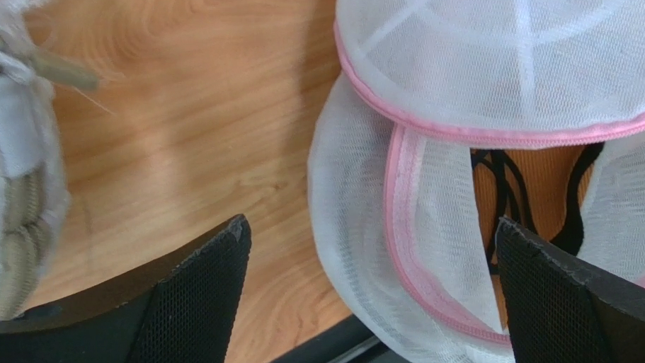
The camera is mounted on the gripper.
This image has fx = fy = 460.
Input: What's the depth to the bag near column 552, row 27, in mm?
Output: I'd say 147 mm.
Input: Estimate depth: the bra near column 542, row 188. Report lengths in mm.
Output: About 240 mm from the camera.
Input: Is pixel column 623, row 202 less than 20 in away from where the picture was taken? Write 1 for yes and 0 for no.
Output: 1
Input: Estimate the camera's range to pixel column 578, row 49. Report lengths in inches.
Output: The depth is 5.6 in.
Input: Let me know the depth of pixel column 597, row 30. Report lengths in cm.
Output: Close to 14.3 cm.
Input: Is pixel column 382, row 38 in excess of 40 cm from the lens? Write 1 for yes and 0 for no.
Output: 0
